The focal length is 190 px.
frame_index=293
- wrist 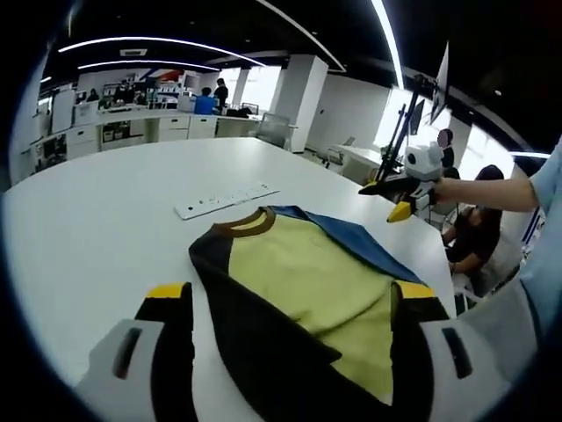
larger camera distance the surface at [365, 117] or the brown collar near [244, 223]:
the surface at [365, 117]
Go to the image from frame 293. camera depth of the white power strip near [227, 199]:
0.40 meters
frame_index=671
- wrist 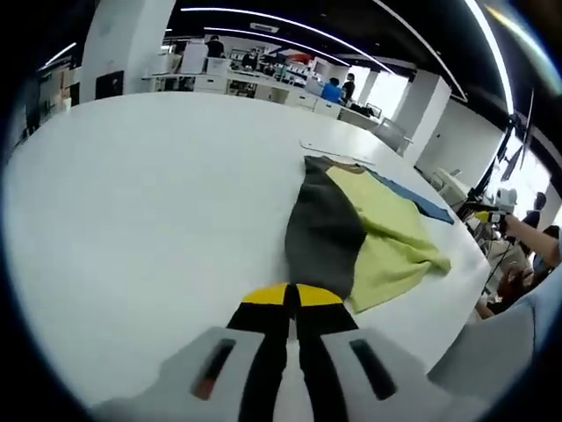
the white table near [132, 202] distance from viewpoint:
0.19 meters
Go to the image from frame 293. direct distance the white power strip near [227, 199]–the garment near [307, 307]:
0.29 meters
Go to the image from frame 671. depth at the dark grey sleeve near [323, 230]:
0.25 meters
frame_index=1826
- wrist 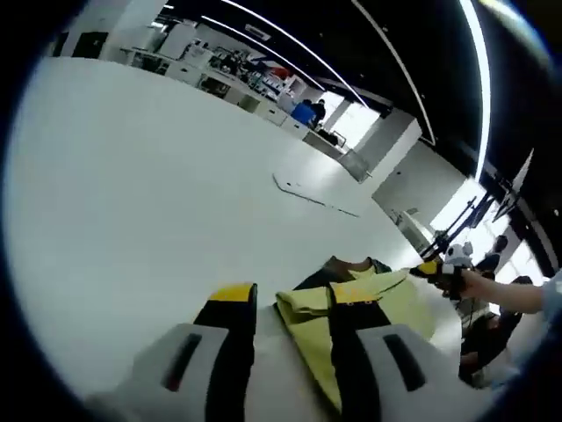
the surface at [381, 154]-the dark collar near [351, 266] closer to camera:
the dark collar near [351, 266]
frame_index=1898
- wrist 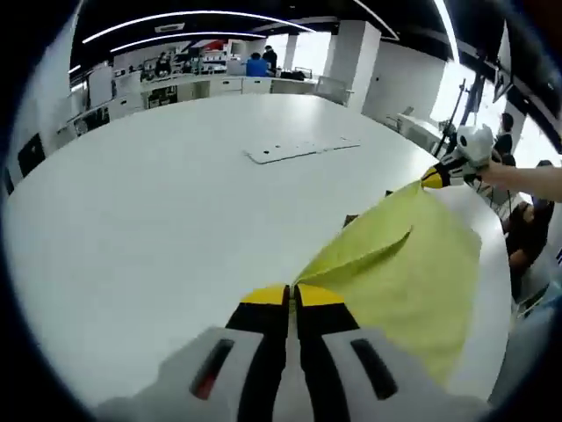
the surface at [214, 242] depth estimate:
0.16 meters
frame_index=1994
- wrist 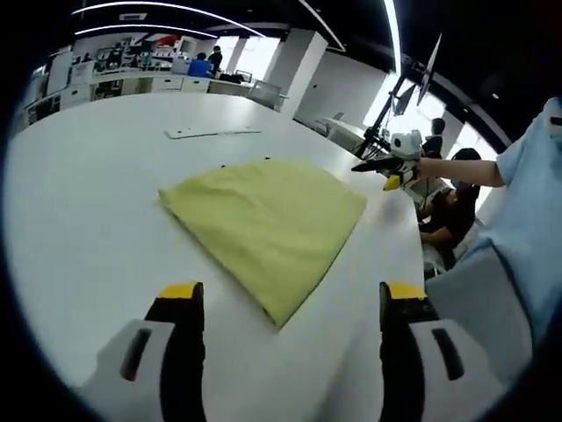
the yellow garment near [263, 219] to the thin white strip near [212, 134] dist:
0.30 meters
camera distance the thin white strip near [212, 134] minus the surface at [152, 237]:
0.25 meters
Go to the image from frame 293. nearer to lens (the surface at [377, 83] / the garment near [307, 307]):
the garment near [307, 307]
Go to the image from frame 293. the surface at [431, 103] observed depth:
2.99 meters
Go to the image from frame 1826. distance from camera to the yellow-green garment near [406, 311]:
0.25 meters
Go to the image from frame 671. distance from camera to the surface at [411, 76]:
3.45 meters
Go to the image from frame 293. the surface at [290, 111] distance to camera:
3.82 meters
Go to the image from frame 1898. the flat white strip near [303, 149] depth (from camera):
0.34 meters
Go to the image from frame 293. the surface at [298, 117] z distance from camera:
3.81 meters
